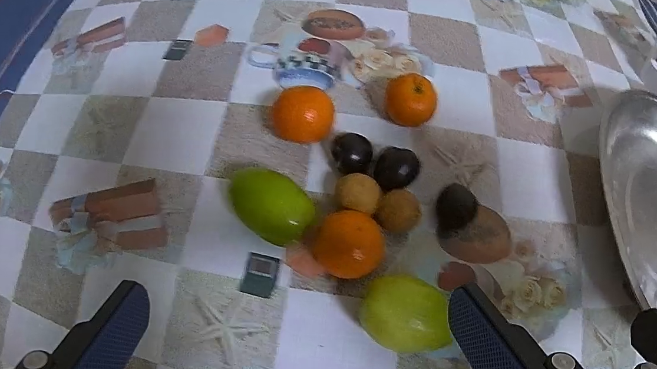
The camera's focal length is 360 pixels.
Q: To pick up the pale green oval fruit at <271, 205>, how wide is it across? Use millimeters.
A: about 35 mm
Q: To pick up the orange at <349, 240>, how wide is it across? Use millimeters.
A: about 37 mm
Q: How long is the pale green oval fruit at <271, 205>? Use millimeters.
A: about 51 mm
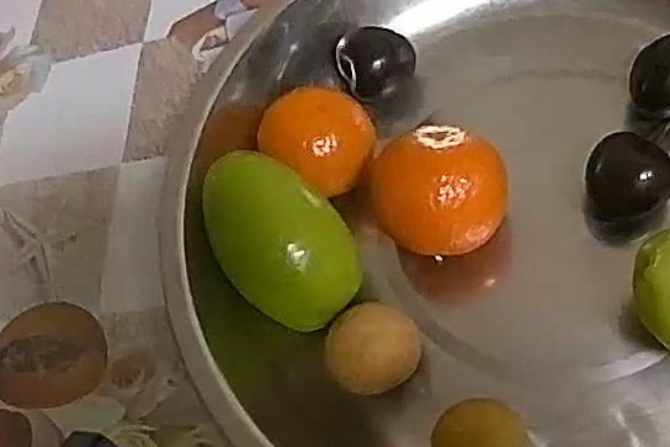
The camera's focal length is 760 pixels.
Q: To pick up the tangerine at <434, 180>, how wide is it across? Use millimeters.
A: about 39 mm
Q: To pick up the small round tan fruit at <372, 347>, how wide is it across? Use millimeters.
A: about 26 mm
